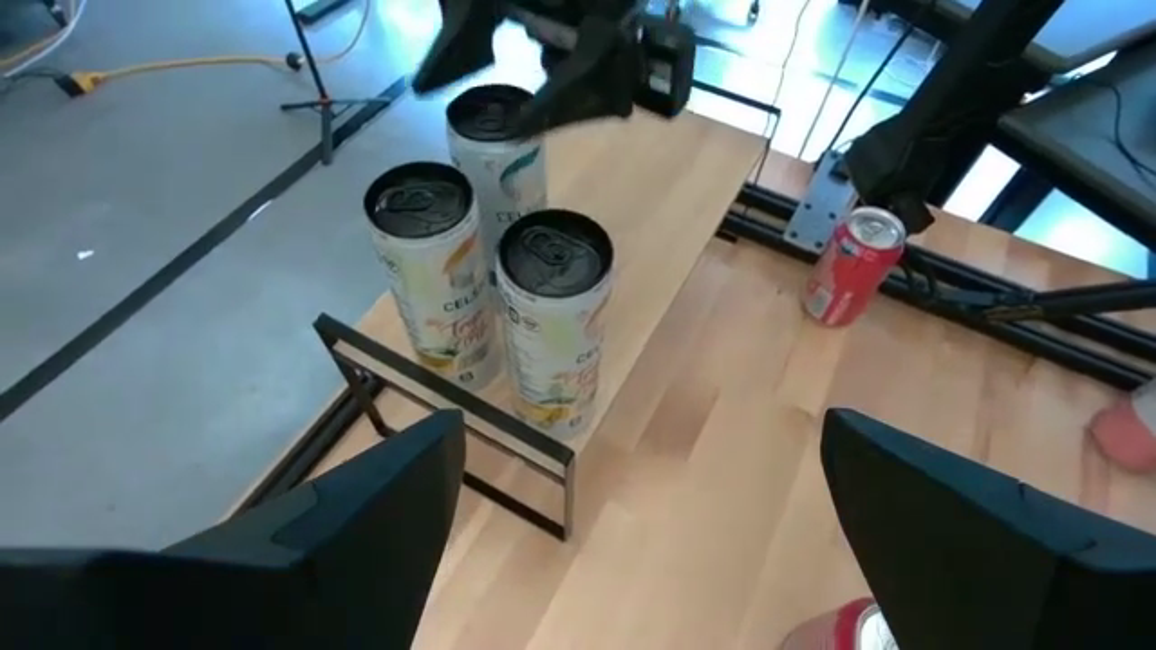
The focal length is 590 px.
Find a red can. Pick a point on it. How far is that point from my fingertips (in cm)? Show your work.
Where the fingertips would meet: pixel (637, 433), depth ≈ 11.0 cm
Red can: pixel (864, 246), depth ≈ 53.7 cm
Forward = object depth − fingertip depth = 53.7 − 11.0 = 42.7 cm
Right of the fingertips ≈ 24.9 cm
Down from the fingertips ≈ -9.7 cm
Total distance = √(forward² + right² + down²) = √(42.7² + 24.9² + (-9.7)²) = 50.4 cm
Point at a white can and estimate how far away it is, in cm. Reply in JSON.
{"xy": [499, 161], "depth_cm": 32.4}
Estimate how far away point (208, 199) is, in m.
1.894
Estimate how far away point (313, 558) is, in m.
0.060
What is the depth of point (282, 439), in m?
1.435
